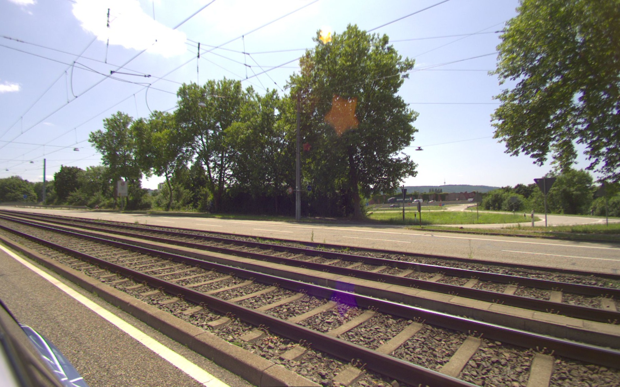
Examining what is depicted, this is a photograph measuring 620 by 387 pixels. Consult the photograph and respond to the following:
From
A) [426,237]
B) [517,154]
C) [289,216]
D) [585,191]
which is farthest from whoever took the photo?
[585,191]

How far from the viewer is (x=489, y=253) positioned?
980 cm

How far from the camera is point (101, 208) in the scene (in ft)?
215

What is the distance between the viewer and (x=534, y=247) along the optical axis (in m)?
11.6

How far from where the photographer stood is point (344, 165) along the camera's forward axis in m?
30.1

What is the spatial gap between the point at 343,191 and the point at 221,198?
19.4m

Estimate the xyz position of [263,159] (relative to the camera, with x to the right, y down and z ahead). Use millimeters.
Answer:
(-4781, -3670, 36467)

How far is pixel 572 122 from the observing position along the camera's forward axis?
18.5m

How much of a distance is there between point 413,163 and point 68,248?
27.0 meters

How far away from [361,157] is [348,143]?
461 cm

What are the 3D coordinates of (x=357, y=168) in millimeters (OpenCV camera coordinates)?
(5281, -2382, 32400)

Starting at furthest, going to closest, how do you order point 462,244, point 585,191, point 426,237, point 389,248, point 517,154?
point 585,191 > point 517,154 > point 426,237 > point 462,244 > point 389,248

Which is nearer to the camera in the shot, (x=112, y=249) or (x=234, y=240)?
(x=112, y=249)

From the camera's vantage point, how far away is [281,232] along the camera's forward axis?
671 inches

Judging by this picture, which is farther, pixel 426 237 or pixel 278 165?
pixel 278 165

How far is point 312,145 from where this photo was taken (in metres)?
31.5

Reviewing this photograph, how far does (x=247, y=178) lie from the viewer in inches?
1621

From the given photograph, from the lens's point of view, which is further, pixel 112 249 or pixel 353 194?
pixel 353 194

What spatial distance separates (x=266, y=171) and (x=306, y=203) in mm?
6789

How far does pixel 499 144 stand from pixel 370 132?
10.4 meters

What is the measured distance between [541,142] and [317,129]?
835 inches

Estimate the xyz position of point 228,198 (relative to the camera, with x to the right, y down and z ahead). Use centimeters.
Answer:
(-1103, 91, 4648)

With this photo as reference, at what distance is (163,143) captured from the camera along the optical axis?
40.0 metres
